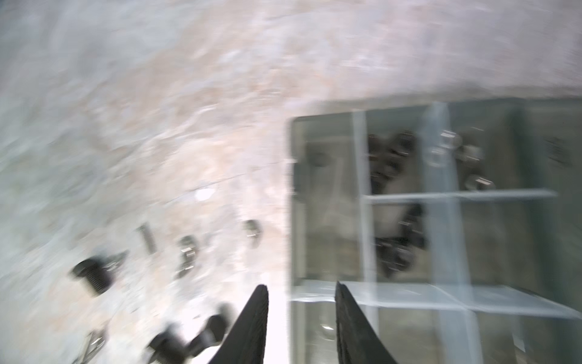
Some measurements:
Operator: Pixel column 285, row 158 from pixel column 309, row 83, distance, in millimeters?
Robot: Around 94 millimeters.
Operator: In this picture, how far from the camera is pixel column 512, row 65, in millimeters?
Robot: Estimated at 223 millimeters.
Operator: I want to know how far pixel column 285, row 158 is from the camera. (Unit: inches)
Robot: 10 inches or so.
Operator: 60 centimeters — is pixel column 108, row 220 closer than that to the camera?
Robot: Yes.
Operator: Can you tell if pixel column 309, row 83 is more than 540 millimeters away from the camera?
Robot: No.
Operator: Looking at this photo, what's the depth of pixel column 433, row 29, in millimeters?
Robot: I'd say 245 millimeters.
